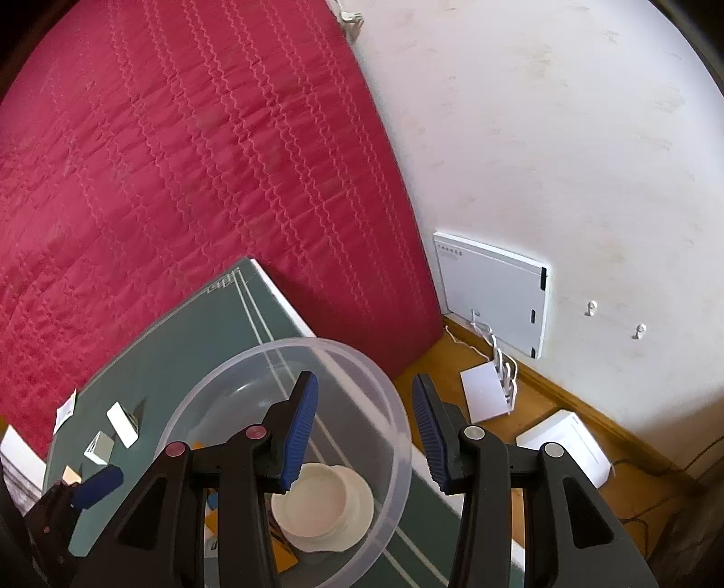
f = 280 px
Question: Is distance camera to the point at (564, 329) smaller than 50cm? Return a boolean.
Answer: false

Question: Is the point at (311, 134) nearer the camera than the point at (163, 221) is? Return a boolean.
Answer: false

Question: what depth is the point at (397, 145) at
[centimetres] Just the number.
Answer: 73.8

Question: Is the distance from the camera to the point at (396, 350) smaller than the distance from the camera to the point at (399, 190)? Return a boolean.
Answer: false

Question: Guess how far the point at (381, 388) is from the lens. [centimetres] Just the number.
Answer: 17.6

